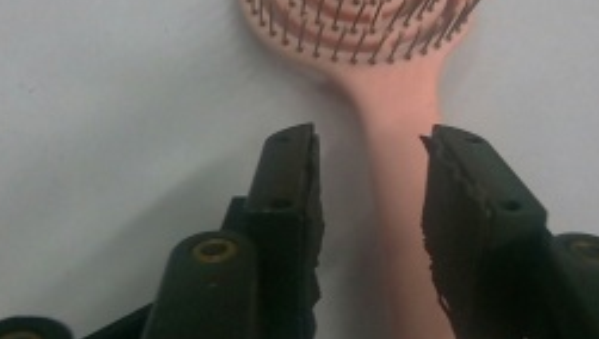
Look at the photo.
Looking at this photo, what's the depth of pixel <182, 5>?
159 mm
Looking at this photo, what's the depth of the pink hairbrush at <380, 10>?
149 mm
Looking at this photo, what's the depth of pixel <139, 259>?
143 mm
